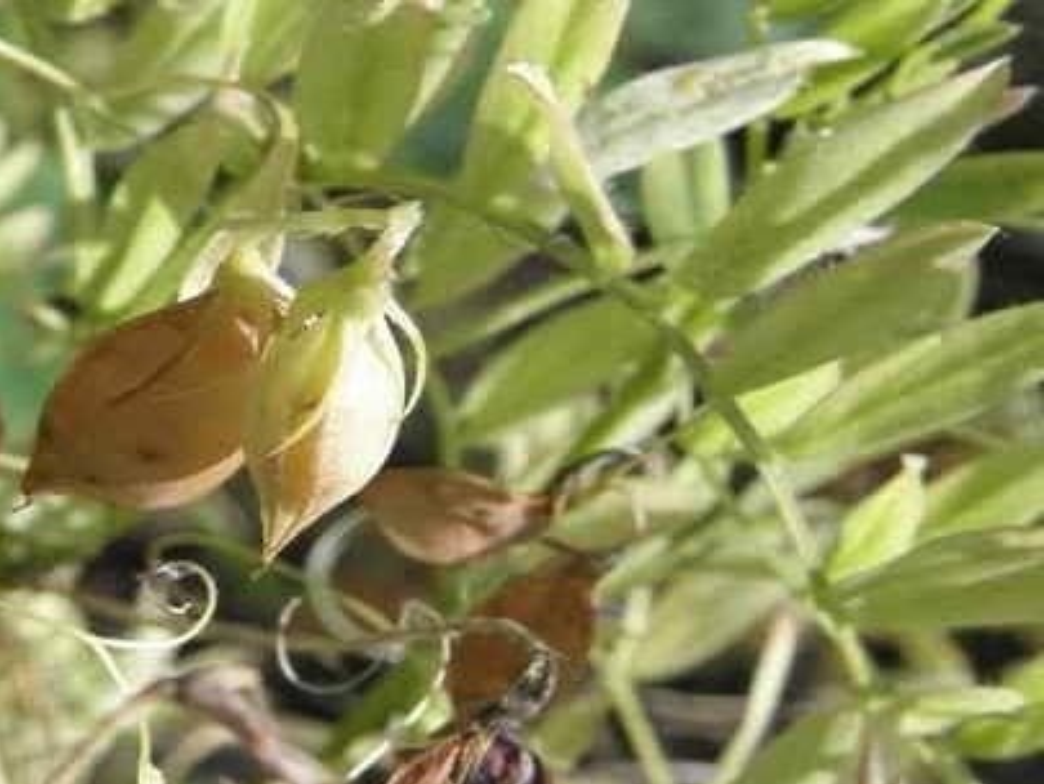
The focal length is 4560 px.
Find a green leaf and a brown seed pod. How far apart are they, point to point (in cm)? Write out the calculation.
Green leaf: at (841, 184), depth ≈ 19.3 cm
Brown seed pod: at (158, 401), depth ≈ 18.1 cm
Gap in the image plane ≈ 3.0 cm
Depth gap = 19.3 − 18.1 = 1.2 cm
Distance = √(gap in the image plane² + depth gap²) = √(3.0² + 1.2²) = 3.2 cm
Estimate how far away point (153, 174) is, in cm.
20.5
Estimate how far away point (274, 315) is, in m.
0.18
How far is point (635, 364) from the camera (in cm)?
21.6
